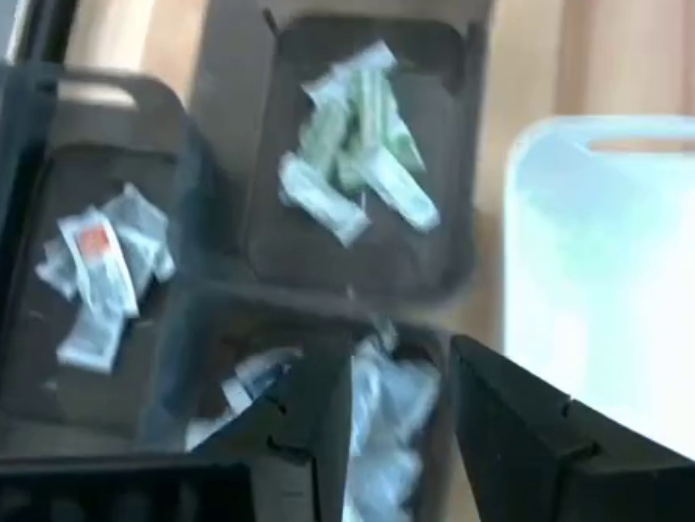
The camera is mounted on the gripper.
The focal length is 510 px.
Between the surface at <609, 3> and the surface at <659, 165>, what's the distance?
Roughly 130 mm.
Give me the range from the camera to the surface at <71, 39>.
Roughly 343 mm.
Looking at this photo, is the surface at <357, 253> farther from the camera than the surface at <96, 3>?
No.
